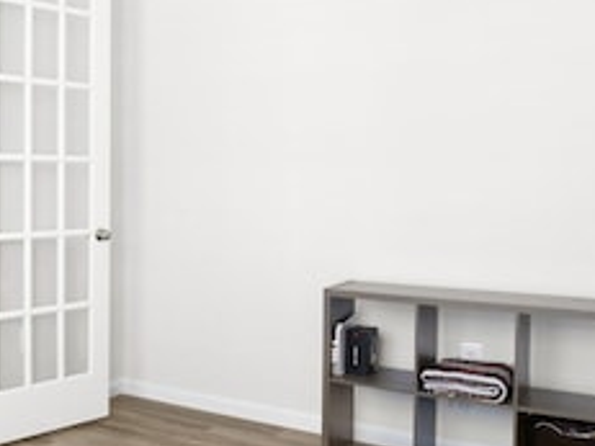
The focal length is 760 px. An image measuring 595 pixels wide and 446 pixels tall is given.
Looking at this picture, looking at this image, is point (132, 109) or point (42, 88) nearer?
point (42, 88)

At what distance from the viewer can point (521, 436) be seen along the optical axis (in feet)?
10.4

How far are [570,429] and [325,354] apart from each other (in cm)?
90

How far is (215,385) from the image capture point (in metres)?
3.98

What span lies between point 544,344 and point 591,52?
1149mm

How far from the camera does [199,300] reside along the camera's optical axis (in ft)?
13.1

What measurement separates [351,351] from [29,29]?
79.3 inches

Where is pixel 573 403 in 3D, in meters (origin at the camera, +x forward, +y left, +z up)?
(3.18, -0.97, -0.66)

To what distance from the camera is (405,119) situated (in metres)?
3.54

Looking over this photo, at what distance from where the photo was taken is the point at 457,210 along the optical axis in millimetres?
3472

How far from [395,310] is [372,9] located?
4.44ft

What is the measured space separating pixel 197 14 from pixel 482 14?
1395 millimetres

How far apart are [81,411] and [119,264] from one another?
34.8 inches

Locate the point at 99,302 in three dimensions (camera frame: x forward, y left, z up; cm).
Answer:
(371, 100, -40)

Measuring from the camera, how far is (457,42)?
3436 millimetres

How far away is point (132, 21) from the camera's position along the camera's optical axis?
4.08 metres

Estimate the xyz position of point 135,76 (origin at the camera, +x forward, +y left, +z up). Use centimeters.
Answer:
(409, 90, 81)

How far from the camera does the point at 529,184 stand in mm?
3366

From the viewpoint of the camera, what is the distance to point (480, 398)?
315cm
